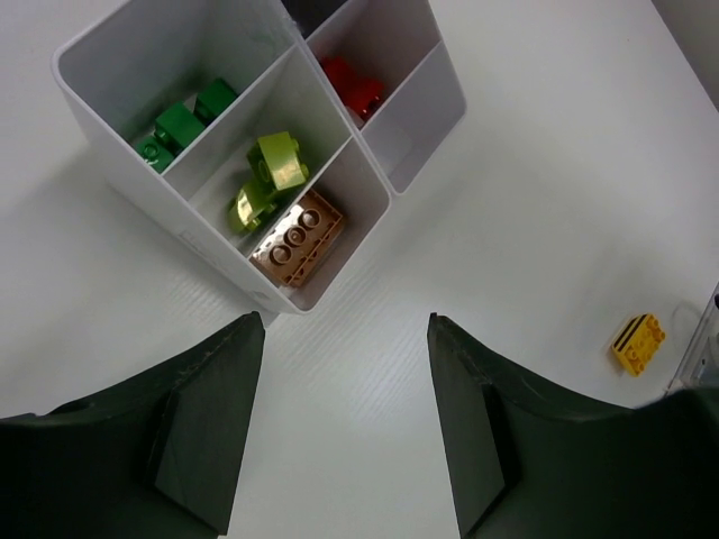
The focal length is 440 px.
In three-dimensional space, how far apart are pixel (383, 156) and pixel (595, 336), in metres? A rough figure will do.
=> Around 0.28 m.
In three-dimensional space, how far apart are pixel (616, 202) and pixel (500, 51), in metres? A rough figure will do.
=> Around 0.20 m.
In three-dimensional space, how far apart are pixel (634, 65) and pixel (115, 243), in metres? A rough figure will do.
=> Around 0.57 m.
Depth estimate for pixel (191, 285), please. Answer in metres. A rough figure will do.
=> It's roughly 0.29 m from the lens.
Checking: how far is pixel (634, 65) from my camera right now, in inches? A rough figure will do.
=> It's roughly 20 in from the lens.
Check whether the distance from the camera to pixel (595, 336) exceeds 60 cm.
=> no
